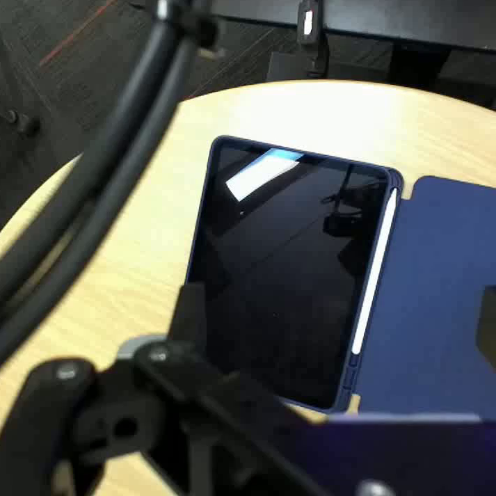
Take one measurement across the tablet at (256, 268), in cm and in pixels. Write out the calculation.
Real size ≈ 19.1 cm
Endpoints: (191, 255), (375, 293)
Size in pixels = √((375 − 191)² + (293 − 255)²) = 188 px
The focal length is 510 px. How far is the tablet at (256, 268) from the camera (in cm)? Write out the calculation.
Distance = focal length × real size / size in pixels = 510 × 19.1 / 188 = 51.8 cm
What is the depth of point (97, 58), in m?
1.34
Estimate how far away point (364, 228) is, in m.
0.49
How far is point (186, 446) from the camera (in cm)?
10.1
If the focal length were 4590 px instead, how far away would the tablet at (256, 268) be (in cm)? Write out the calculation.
Distance = focal length × real size / size in pixels = 4590 × 19.1 / 188 = 466.3 cm
